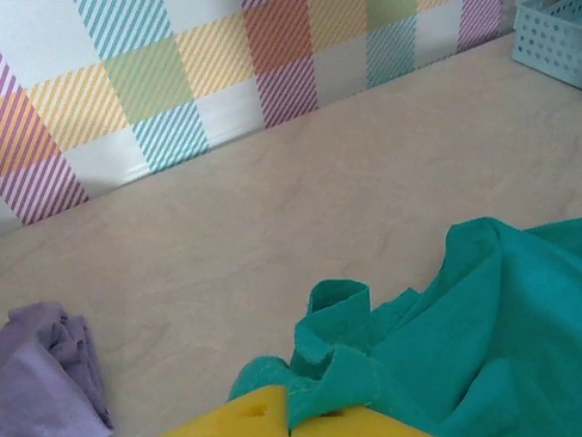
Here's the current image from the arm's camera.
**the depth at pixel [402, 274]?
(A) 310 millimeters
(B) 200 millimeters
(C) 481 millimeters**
C

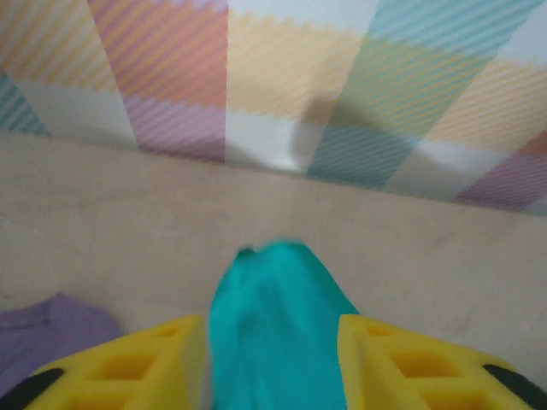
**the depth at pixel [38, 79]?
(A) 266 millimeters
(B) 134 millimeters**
A

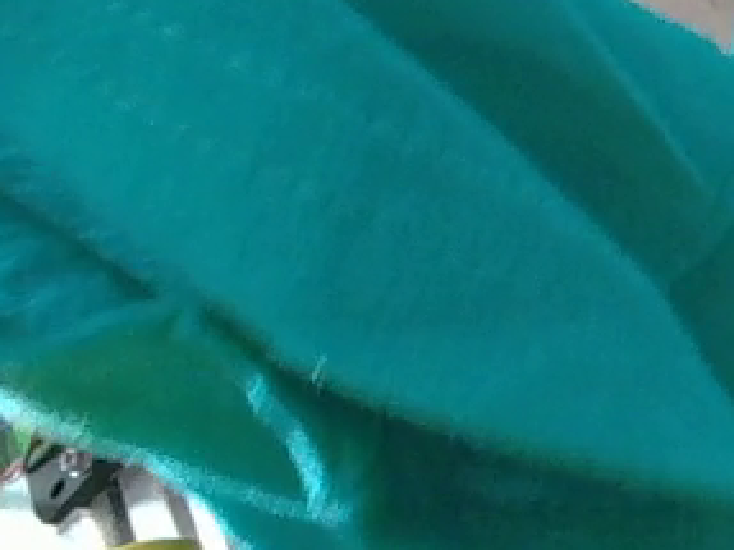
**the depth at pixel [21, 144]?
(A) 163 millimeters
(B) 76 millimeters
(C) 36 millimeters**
B

